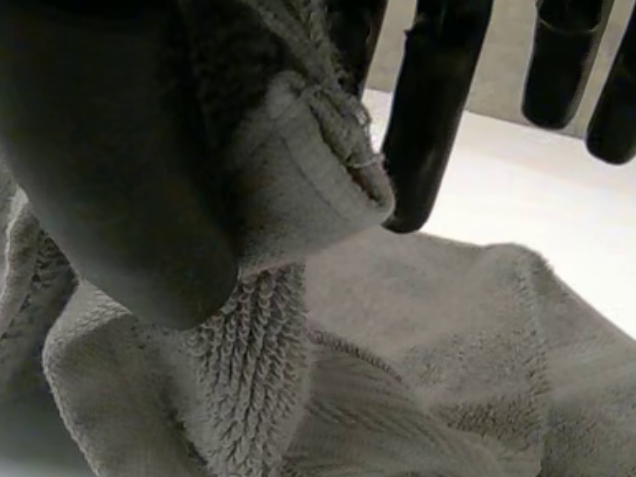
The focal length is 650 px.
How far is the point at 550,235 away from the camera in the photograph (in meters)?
0.443

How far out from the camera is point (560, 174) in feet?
1.908

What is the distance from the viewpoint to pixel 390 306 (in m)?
0.322

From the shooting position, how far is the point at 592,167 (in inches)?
24.17

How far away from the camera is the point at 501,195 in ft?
1.683

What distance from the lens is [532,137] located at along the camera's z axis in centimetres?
70.9

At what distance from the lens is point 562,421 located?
25.0 cm

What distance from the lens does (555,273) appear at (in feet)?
1.269
